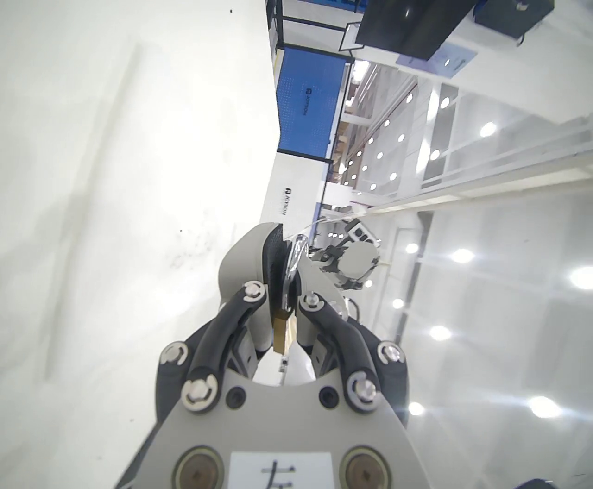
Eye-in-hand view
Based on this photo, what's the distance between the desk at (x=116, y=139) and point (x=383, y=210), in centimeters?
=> 618.5
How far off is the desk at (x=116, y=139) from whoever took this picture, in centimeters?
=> 11.8
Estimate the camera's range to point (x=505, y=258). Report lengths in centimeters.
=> 348.1
